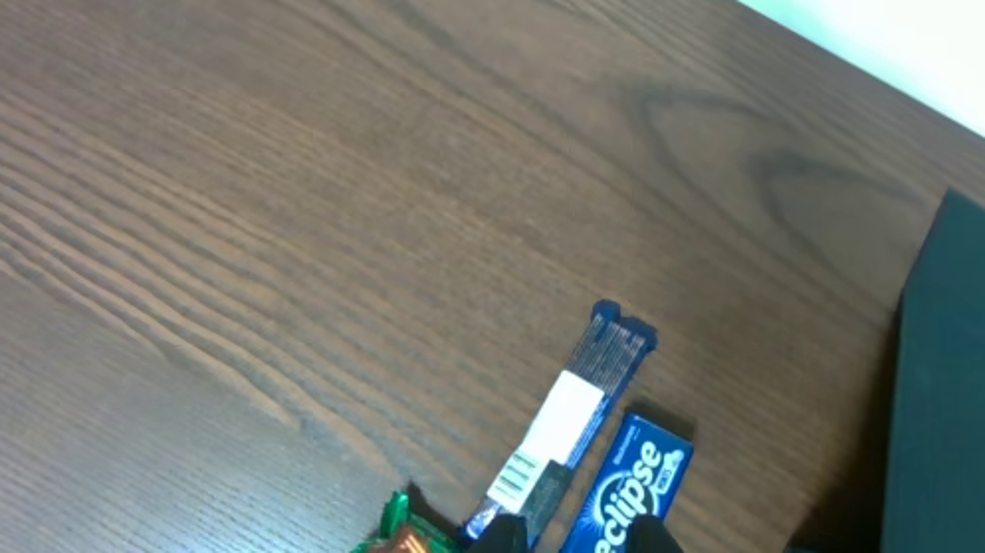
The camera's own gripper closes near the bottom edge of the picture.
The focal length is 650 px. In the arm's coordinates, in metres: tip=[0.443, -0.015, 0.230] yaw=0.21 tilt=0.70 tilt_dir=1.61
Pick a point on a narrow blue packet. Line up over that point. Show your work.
Narrow blue packet: at (649, 456)
Going straight down, the gripper lands at: (499, 495)
Gap right in the image ≈ 0.071 m
Gap up in the image ≈ 0.019 m
Image right, in the arm's axes = (cos(yaw), sin(yaw)) = (cos(0.21), sin(0.21)) = (0.978, 0.208)
Image up, in the arm's axes = (-sin(yaw), cos(yaw)) = (-0.208, 0.978)
Move = gap right × image right + gap up × image up = 0.071 × (0.978, 0.208) + 0.019 × (-0.208, 0.978) = (0.065, 0.033) m
New position = tip + move = (0.443, -0.015) + (0.065, 0.033) = (0.508, 0.018) m
Length of the move = √(0.065² + 0.033²) = 0.073 m
Lined up already (within 0.02 m)? 0.073 ≥ 0.02, so no
